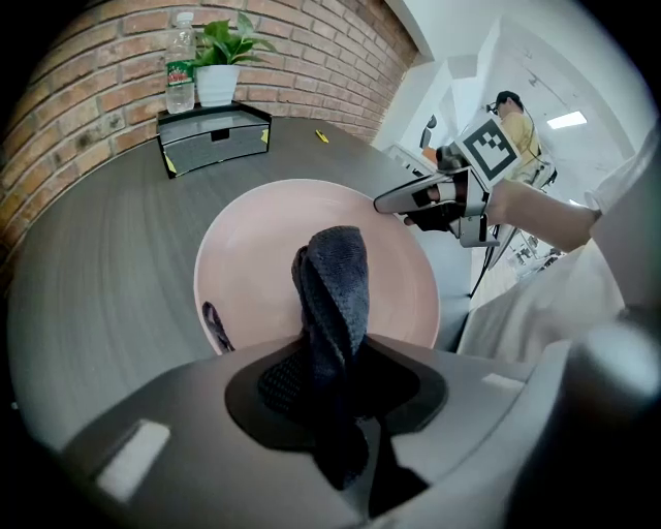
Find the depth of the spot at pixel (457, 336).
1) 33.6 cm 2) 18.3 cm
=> 2
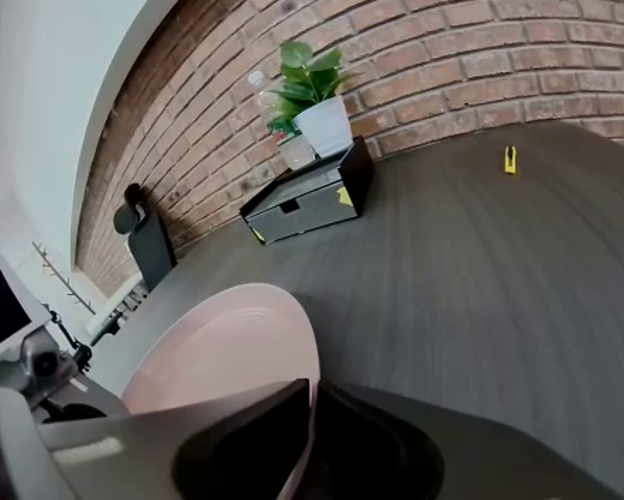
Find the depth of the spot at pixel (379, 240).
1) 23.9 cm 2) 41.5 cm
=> 1
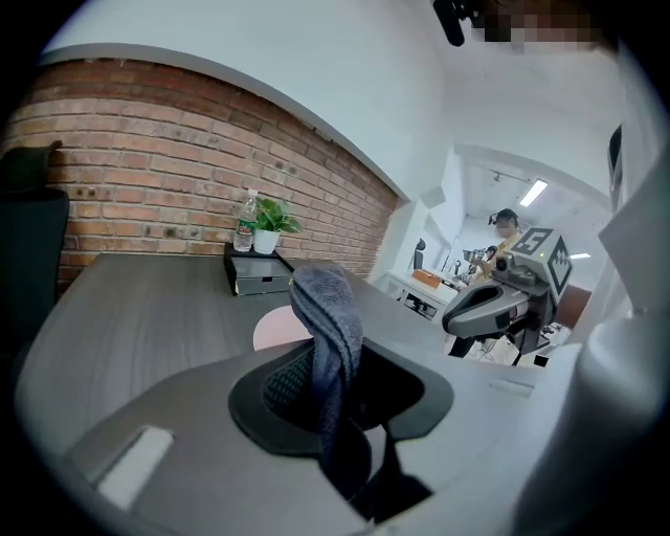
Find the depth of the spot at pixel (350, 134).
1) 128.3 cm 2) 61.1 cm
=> 2
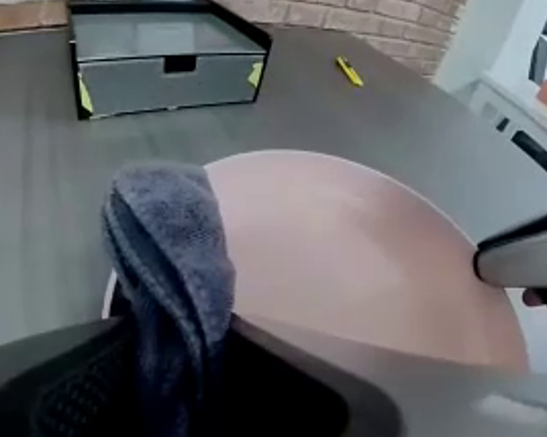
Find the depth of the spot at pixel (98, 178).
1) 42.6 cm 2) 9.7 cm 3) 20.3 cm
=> 3
